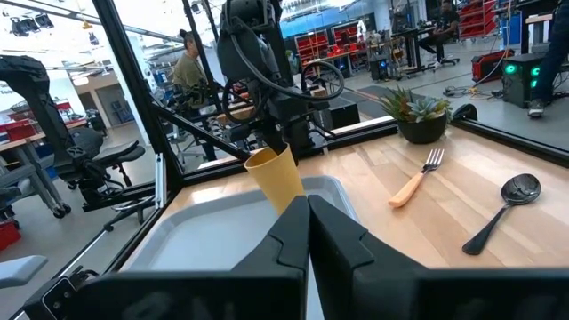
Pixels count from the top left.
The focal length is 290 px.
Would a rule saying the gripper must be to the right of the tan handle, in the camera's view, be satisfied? no
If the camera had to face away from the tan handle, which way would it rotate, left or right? left
